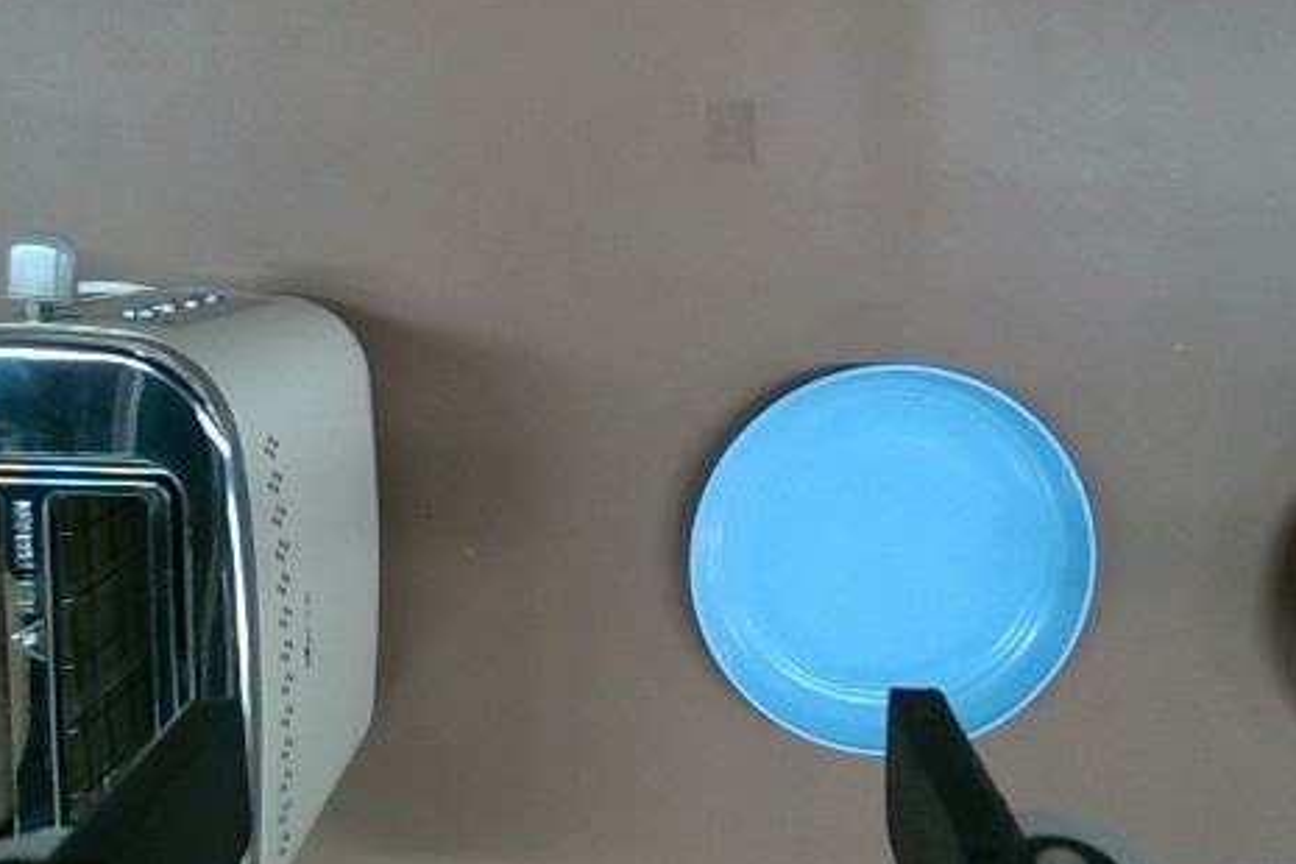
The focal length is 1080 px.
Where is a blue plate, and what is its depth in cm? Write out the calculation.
Position in the image: (893, 536)
Edge pixels: (692, 558), (1093, 558)
Span in the image = 1093 - 692 = 401 px
True span ~ 19.7 cm
Distance from the camera = focal length * true span / span in the image = 1080 * 19.7 / 401 = 53.1 cm
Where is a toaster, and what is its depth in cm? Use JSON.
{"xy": [163, 450], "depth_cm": 36.5}
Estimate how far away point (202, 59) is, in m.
0.531
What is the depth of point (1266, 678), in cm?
55.3
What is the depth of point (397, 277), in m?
0.540
